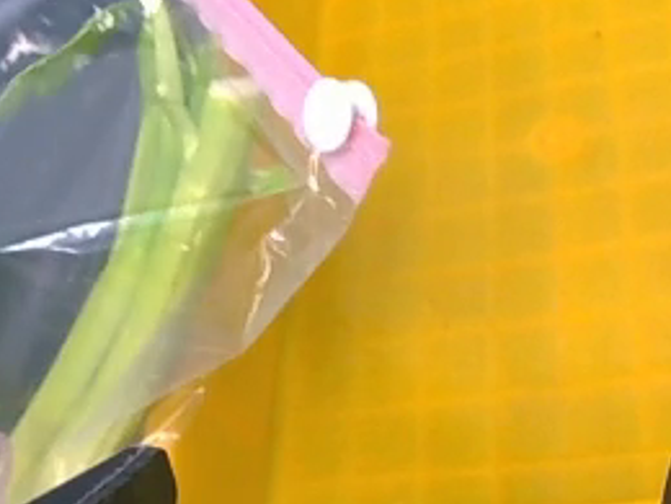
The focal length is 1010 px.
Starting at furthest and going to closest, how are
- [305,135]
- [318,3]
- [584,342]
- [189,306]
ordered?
[318,3], [584,342], [189,306], [305,135]

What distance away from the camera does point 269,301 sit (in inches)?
10.08

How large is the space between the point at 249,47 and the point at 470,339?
5.98 inches

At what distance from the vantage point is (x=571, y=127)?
1.302ft

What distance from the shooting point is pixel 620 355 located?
0.336 metres

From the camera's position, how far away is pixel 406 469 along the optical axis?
1.124ft

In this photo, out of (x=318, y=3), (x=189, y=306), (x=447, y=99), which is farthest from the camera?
(x=318, y=3)

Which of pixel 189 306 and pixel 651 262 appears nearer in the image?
pixel 189 306

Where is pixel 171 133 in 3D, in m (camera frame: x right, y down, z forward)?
(-0.043, -0.031, 0.281)

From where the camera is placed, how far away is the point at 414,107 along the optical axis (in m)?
0.434

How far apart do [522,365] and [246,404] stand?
9.8cm

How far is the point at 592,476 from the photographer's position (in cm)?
31.6

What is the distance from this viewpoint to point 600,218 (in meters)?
0.369

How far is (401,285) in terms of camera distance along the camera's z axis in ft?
1.267

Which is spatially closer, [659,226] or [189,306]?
[189,306]

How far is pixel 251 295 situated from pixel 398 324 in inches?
4.98

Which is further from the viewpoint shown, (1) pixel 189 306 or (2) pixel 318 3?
(2) pixel 318 3

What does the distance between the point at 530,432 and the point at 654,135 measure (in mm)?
127

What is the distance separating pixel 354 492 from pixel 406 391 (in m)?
0.041

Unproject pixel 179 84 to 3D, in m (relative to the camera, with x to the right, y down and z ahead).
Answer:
(-0.041, -0.044, 0.281)

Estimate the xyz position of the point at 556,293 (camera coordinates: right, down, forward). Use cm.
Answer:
(7.9, 1.5, 35.9)

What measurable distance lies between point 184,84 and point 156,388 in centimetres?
8.2

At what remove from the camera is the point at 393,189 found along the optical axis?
1.356 ft
